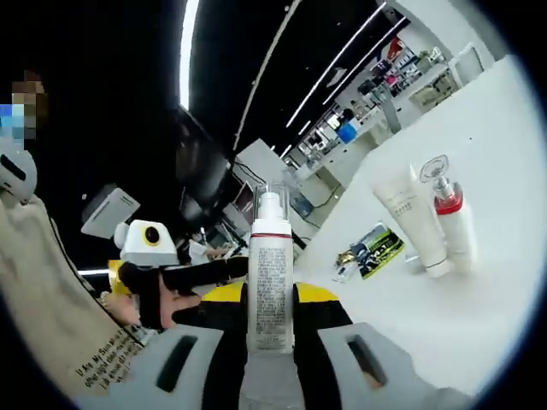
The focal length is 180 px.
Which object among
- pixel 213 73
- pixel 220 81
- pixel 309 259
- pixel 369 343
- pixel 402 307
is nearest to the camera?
pixel 369 343

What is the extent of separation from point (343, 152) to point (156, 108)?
2782 mm

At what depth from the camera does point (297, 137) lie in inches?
225.83

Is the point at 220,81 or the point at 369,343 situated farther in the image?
the point at 220,81

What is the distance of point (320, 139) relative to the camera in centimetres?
546.0

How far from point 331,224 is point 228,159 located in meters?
0.483

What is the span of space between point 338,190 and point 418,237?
380.8cm

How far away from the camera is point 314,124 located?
547.9 centimetres

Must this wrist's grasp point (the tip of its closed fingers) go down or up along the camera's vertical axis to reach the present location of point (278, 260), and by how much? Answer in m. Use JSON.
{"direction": "up", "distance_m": 0.021}

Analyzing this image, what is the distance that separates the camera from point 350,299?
0.991 feet

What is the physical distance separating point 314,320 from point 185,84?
220.0 cm

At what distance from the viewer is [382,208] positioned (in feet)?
1.534

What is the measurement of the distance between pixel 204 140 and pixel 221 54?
221.7 centimetres

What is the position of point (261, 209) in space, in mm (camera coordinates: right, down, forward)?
(-7, 3, 125)

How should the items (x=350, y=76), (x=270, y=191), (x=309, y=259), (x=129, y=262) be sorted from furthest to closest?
(x=350, y=76)
(x=309, y=259)
(x=129, y=262)
(x=270, y=191)

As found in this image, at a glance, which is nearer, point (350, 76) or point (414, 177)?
point (414, 177)

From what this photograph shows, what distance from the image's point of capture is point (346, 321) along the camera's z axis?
6.3 cm

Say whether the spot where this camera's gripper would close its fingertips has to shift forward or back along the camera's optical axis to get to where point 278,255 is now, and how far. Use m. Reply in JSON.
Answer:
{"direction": "back", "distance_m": 0.018}

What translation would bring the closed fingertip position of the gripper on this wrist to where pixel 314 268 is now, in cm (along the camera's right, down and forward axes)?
(12.6, 14.7, 40.8)

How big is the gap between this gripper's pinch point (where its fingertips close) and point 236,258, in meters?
0.092

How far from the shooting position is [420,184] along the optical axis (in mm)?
145

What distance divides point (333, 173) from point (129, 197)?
3406 millimetres

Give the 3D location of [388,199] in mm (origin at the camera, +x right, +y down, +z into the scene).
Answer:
(134, -6, 176)

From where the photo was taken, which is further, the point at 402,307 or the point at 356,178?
the point at 356,178

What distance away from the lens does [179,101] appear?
1.706 m

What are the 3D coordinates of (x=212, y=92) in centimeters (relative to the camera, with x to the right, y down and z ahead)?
(-94.8, -179.3, 235.9)

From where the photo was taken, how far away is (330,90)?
477.7cm
